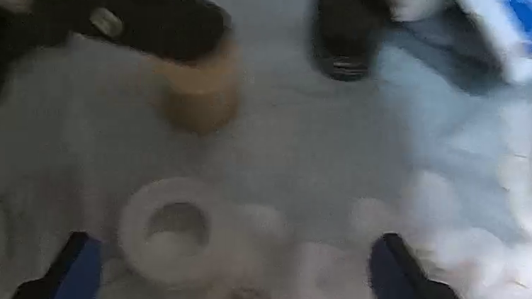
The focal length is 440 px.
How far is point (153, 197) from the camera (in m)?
0.162
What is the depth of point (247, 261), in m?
0.159
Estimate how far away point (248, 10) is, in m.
0.214
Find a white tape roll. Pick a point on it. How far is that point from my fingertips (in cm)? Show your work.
Where the fingertips would meet: pixel (233, 240), depth ~ 12.9 cm
White tape roll: pixel (174, 229), depth ~ 16.3 cm
Ahead = object depth - fingertip depth = 16.3 - 12.9 = 3.4 cm
Right of the fingertips ~ -2.2 cm
Down from the fingertips ~ 0.6 cm
Distance = sqrt(ahead**2 + right**2 + down**2) = sqrt(3.4**2 + (-2.2)**2 + 0.6**2) = 4.1 cm
